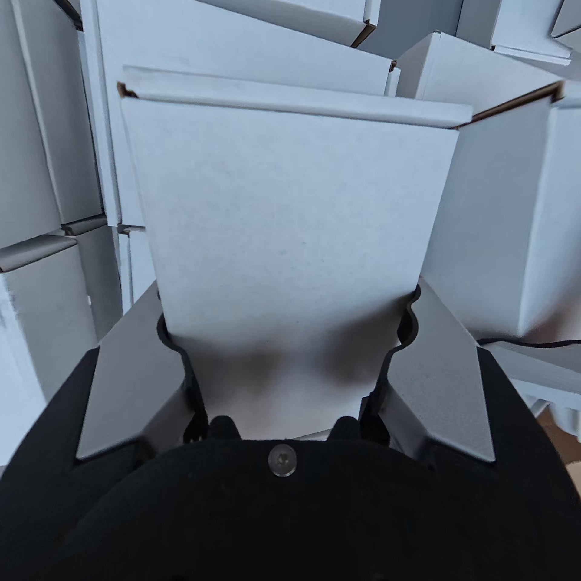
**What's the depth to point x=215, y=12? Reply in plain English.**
11.4cm.

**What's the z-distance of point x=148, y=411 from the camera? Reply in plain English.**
Estimated at 6.3cm.

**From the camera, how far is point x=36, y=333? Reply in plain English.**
Maybe 10.5cm.

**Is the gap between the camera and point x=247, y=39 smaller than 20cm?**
yes

